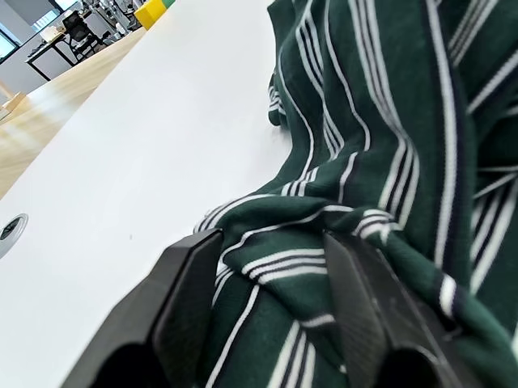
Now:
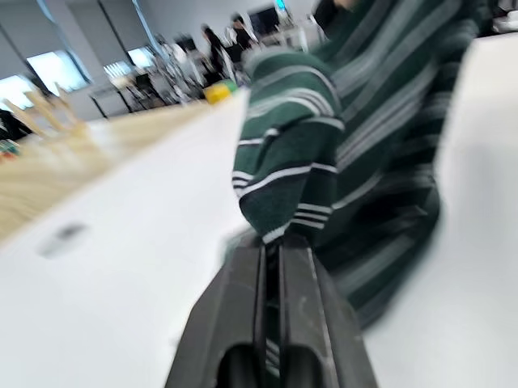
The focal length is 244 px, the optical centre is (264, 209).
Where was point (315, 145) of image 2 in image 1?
moved
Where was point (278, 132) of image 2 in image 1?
moved
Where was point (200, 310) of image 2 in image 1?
on the gripper
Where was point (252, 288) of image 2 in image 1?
on the gripper
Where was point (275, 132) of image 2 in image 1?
moved
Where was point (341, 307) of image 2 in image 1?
on the gripper
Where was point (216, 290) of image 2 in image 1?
on the gripper
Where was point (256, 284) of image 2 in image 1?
on the gripper
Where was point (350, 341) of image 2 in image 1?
on the gripper
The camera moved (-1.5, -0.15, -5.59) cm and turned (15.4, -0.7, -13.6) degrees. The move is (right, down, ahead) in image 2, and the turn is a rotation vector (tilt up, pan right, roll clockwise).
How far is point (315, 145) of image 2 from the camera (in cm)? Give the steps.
Same point in image 1: it moved, so can't triangulate
Depth: about 7.9 cm
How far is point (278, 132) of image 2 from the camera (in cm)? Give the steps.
Same point in image 1: it moved, so can't triangulate
Depth: about 7.8 cm
